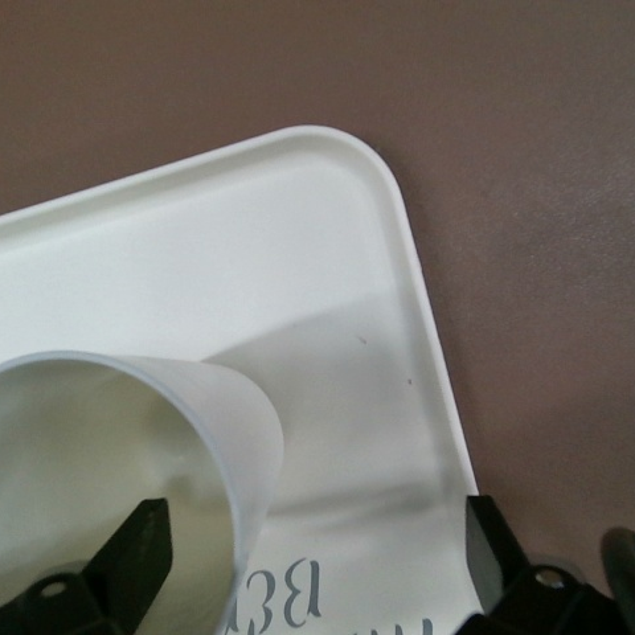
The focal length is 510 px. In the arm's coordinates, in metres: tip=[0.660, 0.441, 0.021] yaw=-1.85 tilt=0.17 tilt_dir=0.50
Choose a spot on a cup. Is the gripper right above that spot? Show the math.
Cup: at (52, 443)
Where the gripper would land: (327, 485)
Offset right in the image ≈ -0.077 m
Offset up in the image ≈ 0.023 m
Image right, in the arm's axes = (cos(yaw), sin(yaw)) = (cos(-1.85), sin(-1.85)) = (-0.276, -0.961)
Image up, in the arm's axes = (-sin(yaw), cos(yaw)) = (0.961, -0.276)
Move = offset right × image right + offset up × image up = -0.077 × (-0.276, -0.961) + 0.023 × (0.961, -0.276) = (0.043, 0.068) m
New position = tip + move = (0.660, 0.441) + (0.043, 0.068) = (0.703, 0.509) m
Length of the move = √(0.043² + 0.068²) = 0.080 m
Lined up (within 0.02 m)? 0.080 ≥ 0.02, so no
